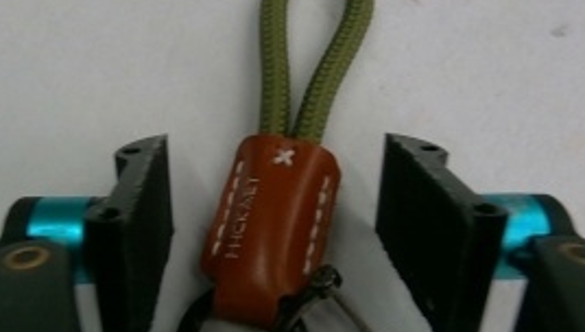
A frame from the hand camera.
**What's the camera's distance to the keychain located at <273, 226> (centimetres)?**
I'd estimate 9.6 centimetres.

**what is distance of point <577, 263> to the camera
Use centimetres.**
It's 6.6 centimetres away.

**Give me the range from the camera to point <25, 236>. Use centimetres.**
About 6.8 centimetres.

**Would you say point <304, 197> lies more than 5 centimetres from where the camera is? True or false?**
True

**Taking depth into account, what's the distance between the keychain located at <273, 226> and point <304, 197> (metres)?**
roughly 0.009 metres

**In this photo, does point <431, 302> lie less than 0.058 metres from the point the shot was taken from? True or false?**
False

